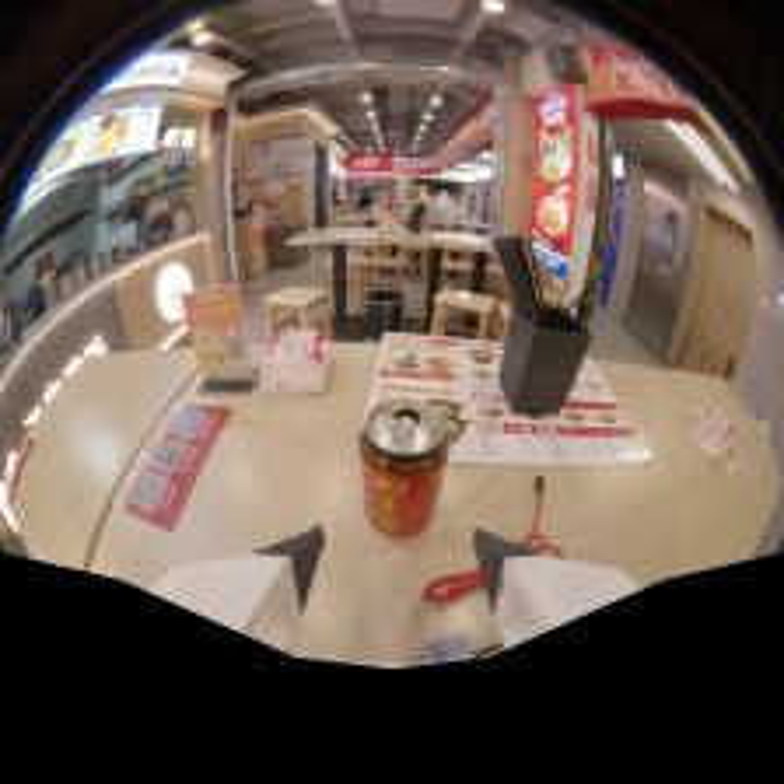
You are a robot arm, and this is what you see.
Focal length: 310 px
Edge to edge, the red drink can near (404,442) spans 0.051 metres.
